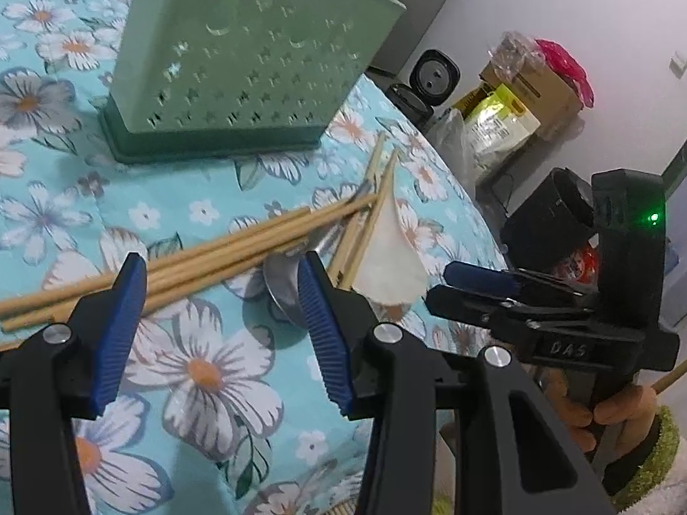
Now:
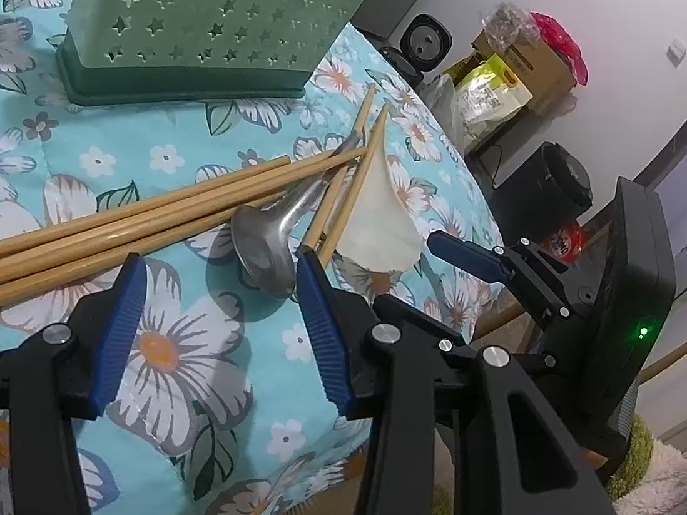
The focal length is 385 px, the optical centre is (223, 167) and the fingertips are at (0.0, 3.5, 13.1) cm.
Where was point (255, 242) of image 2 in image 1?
[283, 282]
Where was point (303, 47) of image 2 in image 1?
[319, 105]
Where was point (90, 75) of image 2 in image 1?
[134, 139]
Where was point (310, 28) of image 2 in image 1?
[324, 88]
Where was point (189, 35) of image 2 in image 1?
[220, 101]
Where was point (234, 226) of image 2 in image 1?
[265, 270]
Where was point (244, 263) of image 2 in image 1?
[276, 300]
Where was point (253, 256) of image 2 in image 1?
[281, 295]
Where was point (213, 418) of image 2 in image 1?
[251, 429]
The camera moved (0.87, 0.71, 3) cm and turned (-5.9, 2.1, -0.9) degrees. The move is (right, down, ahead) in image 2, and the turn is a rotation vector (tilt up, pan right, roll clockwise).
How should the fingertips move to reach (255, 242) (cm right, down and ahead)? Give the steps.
In image 1: (283, 282)
Lens distortion: too large to triangulate
Depth ≈ 16.0 cm
Right of the camera = (x - centre x) · depth / focal length = (255 - 223) · 16.0 / 385 = 1.3 cm
Down from the camera = (y - centre y) · depth / focal length = (242 - 167) · 16.0 / 385 = 3.1 cm
Offset = (right, down, depth) - fingertips = (1.3, 3.1, 16.0) - (0.0, 3.5, 13.1) = (1.3, -0.4, 2.9) cm
Between the fingers? no
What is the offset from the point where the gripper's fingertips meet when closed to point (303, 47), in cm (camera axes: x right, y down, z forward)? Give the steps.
In image 1: (319, 105)
Lens distortion: too large to triangulate
Depth ≈ 25.1 cm
Right of the camera ≈ 5.5 cm
Down from the camera ≈ -8.2 cm
Offset = (right, down, depth) - fingertips = (5.5, -8.2, 25.1) - (0.0, 3.5, 13.1) = (5.5, -11.7, 12.0) cm
Between the fingers? no
